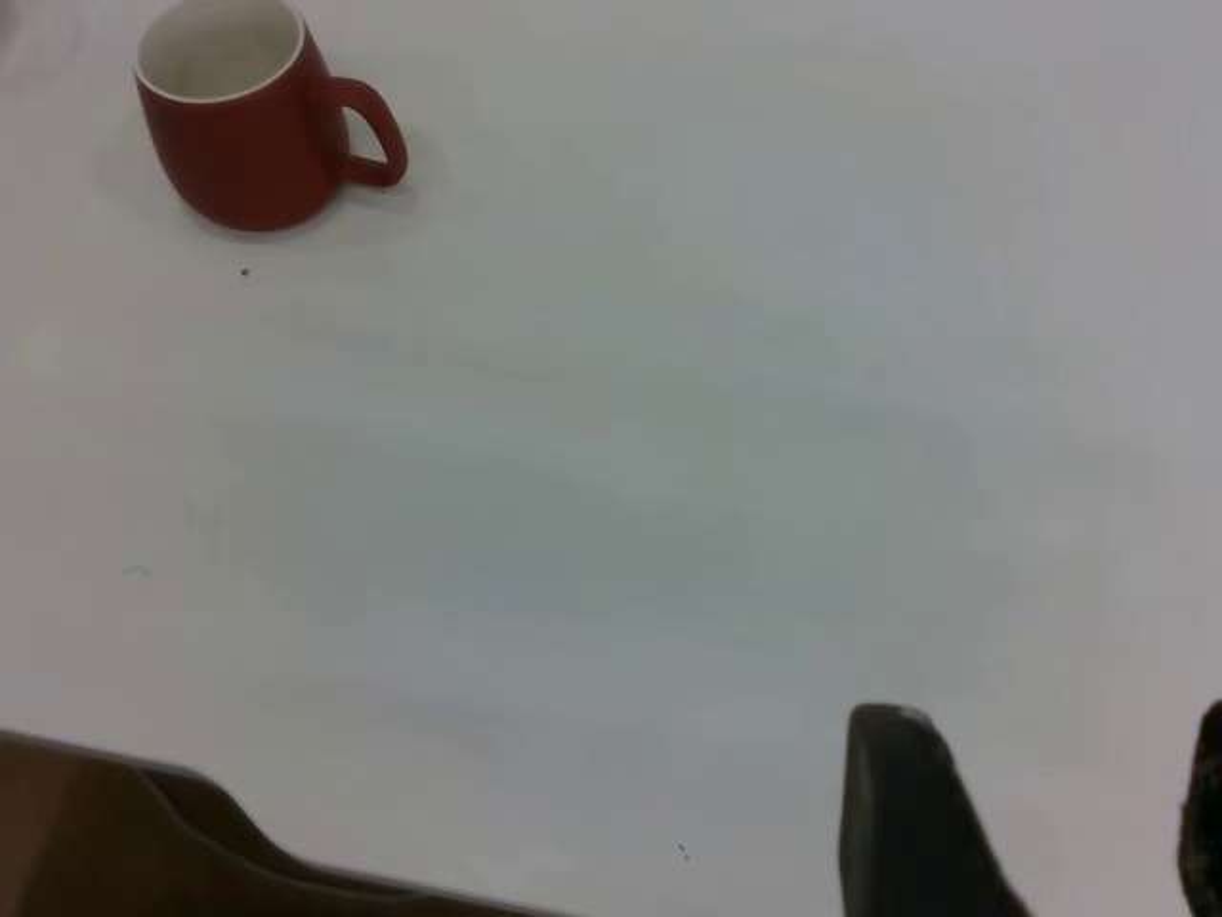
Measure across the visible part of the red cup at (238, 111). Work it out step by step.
True size ≈ 9.1 cm
Edges: (154, 145), (330, 75)
Size in the image = sqrt((330 - 154)^2 + (145 - 75)^2) = 189 px
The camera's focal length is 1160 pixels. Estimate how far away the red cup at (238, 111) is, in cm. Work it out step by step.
Depth = focal length * true size / size in the image = 1160 * 9.1 / 189 = 55.9 cm
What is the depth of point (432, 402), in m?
0.545
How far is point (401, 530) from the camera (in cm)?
51.3
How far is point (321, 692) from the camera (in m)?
0.478
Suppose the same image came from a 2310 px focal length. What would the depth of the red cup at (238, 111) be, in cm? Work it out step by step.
Depth = focal length * true size / size in the image = 2310 * 9.1 / 189 = 111.2 cm
